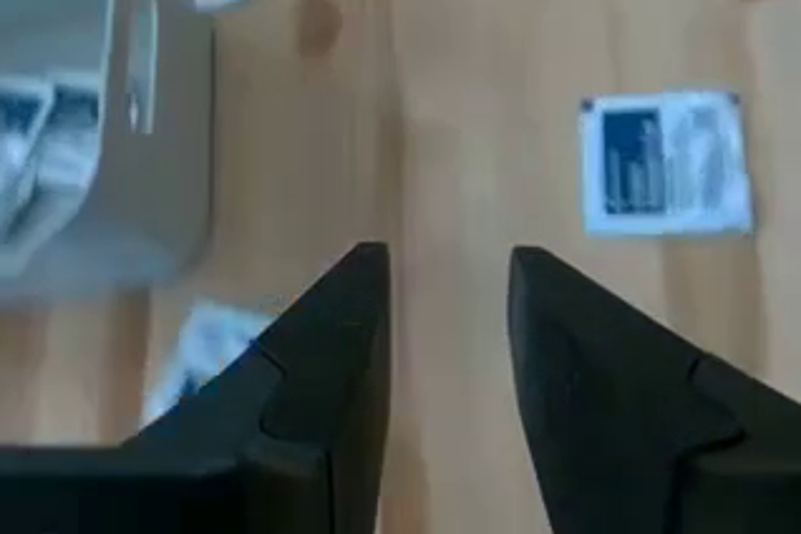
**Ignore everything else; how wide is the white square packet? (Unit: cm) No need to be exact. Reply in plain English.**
I'd say 5 cm.

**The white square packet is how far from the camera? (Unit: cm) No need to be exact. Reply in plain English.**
The depth is 27 cm.

